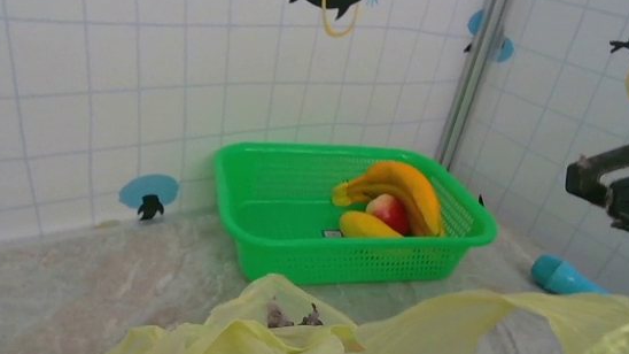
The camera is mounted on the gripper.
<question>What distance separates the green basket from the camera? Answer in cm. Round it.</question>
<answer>about 73 centimeters</answer>
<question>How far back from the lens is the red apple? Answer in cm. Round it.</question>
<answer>about 70 centimeters</answer>
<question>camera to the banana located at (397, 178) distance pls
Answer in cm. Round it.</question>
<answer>about 70 centimeters</answer>
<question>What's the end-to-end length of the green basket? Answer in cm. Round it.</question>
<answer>about 37 centimeters</answer>
